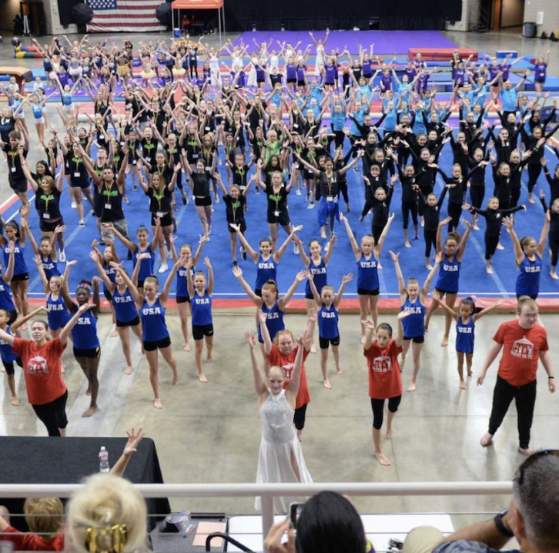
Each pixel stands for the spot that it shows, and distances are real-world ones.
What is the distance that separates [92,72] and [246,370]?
1841cm

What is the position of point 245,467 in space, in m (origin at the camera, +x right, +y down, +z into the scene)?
(-0.36, 2.03, 8.28)

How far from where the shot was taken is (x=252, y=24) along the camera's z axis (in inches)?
1667

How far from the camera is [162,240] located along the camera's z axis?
43.6 ft

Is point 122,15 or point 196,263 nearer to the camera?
point 196,263

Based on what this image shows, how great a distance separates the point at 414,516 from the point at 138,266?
6.02 m

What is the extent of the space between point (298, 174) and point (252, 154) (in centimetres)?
154

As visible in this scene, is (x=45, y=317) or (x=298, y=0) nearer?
(x=45, y=317)

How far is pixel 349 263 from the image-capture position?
13.6m

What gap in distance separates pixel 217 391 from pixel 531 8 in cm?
3642

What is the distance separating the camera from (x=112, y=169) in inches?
529

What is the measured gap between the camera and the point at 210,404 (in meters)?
9.54

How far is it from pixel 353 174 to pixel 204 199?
5901 millimetres

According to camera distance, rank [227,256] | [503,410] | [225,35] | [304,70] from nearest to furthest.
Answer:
1. [503,410]
2. [227,256]
3. [304,70]
4. [225,35]

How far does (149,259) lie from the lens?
10.9 meters

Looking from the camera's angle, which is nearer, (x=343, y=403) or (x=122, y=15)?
(x=343, y=403)

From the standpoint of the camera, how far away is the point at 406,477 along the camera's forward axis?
26.4 ft

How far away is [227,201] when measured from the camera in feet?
43.6

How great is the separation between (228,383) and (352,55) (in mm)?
26370

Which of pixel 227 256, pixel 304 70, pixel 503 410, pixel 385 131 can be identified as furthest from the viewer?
pixel 304 70

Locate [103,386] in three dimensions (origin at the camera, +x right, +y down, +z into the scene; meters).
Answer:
(-2.28, 1.42, 10.04)

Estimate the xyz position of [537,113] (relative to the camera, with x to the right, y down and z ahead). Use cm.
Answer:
(566, -358, 1653)

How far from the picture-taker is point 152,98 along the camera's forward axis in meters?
19.2
